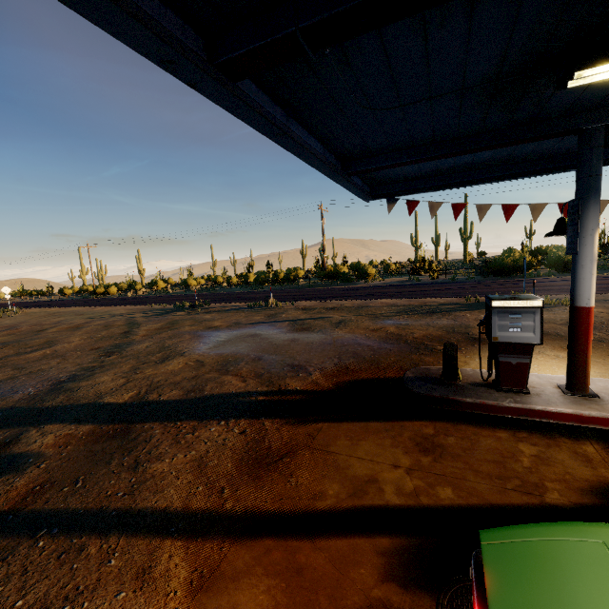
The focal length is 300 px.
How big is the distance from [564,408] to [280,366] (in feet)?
17.7

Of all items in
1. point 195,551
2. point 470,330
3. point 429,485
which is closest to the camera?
point 195,551

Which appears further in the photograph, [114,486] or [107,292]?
[107,292]

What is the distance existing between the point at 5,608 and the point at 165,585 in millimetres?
1185

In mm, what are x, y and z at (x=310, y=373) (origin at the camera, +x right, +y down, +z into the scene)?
(141, 1574, 6949)

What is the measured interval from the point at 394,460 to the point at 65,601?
333 centimetres

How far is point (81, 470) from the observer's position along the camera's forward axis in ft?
13.3

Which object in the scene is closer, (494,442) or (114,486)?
(114,486)

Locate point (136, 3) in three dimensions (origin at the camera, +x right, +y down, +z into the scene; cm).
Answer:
(-100, -180, 182)

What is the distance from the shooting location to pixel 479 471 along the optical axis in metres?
3.50

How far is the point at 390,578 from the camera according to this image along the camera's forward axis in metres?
2.40

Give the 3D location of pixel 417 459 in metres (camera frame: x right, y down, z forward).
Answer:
(1.40, 1.92, 3.78)

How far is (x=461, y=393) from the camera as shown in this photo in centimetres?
503

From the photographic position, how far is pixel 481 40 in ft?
8.66

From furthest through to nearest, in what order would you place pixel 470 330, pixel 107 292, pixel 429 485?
1. pixel 107 292
2. pixel 470 330
3. pixel 429 485

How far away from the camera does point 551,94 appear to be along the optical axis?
3.67 metres

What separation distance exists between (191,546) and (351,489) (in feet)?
5.50

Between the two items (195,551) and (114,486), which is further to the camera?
(114,486)

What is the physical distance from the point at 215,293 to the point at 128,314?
11.7 meters

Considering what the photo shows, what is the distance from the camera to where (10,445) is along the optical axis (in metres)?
4.76

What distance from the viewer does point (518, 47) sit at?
109 inches

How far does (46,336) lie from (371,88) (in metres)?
18.2

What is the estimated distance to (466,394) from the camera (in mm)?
4977
